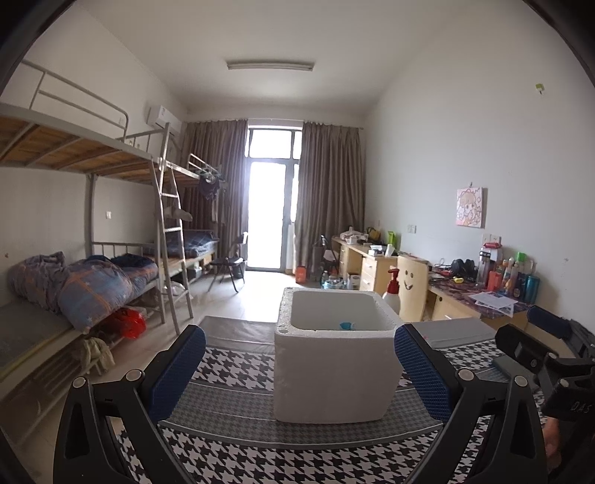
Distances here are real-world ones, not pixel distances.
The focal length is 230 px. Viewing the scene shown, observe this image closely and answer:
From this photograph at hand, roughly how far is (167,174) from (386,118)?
299.0 centimetres

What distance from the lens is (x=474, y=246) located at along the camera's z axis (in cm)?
132.4

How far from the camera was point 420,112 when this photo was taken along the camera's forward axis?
1.875 metres

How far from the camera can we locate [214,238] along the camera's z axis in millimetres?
3591

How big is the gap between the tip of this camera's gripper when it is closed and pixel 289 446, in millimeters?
238

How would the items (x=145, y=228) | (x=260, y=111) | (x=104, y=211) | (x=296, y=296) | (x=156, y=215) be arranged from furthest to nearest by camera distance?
(x=260, y=111)
(x=145, y=228)
(x=104, y=211)
(x=156, y=215)
(x=296, y=296)

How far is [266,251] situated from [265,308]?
1663 millimetres

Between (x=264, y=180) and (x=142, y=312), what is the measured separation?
296.3 centimetres

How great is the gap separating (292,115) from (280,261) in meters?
2.675

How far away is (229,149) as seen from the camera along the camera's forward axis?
3.529 m

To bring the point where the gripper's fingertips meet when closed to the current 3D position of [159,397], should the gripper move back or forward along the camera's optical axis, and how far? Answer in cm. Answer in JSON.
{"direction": "back", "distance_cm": 7.1}

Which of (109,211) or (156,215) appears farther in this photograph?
(109,211)

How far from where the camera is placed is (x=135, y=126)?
6.787ft

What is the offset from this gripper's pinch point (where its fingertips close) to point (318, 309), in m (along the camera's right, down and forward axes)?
(0.035, 0.055, 0.274)

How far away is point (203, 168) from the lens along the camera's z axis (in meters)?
2.964

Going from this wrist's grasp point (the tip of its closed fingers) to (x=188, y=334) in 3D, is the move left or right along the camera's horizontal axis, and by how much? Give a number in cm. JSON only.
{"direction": "left", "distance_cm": 5.0}

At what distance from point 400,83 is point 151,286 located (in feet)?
12.049

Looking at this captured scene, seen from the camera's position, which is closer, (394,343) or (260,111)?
(394,343)

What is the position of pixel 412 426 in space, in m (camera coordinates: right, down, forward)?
(0.176, 0.259, 0.252)

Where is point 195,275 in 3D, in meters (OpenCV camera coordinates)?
(-1.457, 0.228, 3.009)

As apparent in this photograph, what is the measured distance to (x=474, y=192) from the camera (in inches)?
50.41

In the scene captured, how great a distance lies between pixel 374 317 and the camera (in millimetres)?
368

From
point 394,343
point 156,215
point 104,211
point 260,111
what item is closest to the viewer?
point 394,343

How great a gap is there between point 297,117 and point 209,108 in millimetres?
1683

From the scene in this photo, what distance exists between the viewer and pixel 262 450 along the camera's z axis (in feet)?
0.721

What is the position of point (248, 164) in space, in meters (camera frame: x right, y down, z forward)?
(-0.883, -1.675, 3.747)

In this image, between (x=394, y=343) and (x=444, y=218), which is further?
(x=444, y=218)
